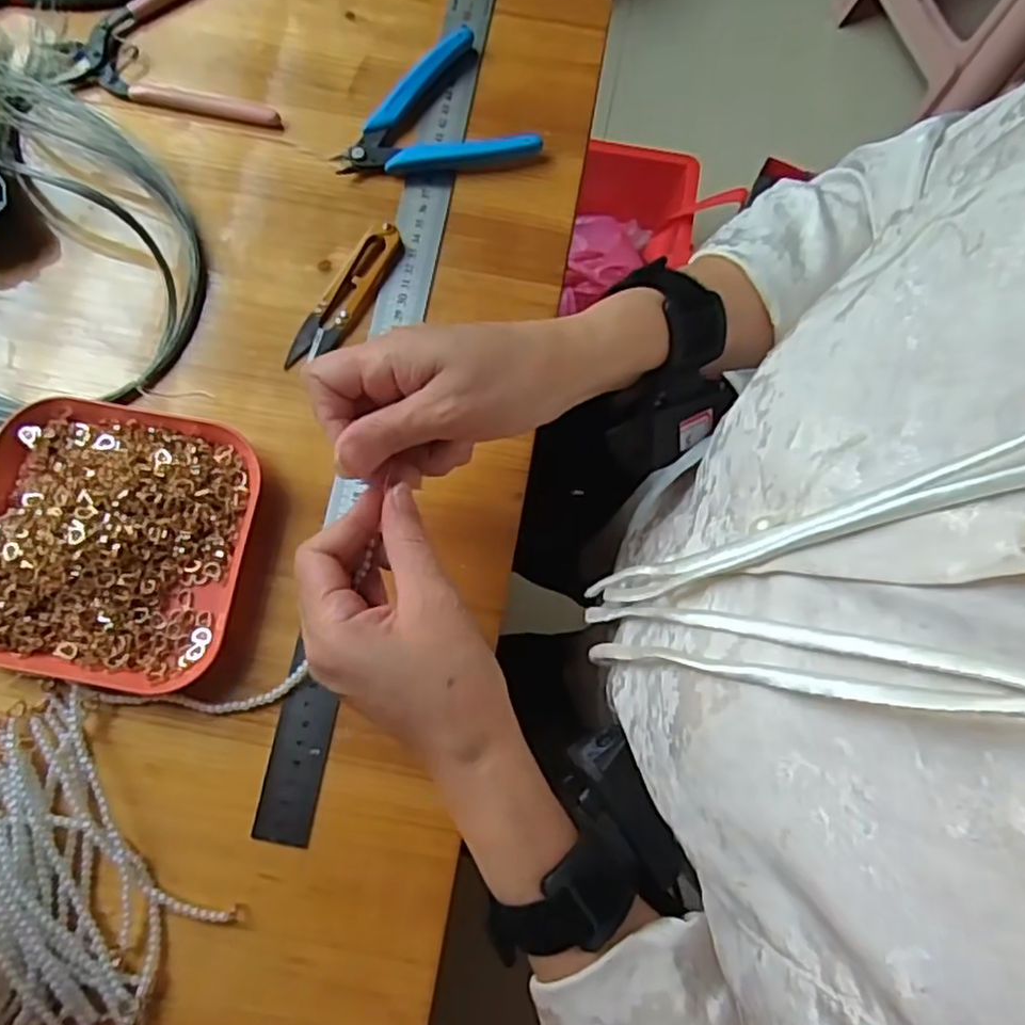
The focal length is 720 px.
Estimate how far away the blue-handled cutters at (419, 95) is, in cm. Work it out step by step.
Edges: (338, 157), (541, 155)
Physical size ≈ 12.2 cm
Size in the image = √((541 - 338)² + (157 - 155)²) = 203 px
Depth = focal length · physical size / size in the image = 720 · 12.2 / 203 = 43.3 cm
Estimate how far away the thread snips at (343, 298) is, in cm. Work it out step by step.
Edges: (395, 227), (288, 371)
Physical size ≈ 10.3 cm
Size in the image = √((395 - 288)² + (371 - 227)²) = 179 px
Depth = focal length · physical size / size in the image = 720 · 10.3 / 179 = 41.4 cm
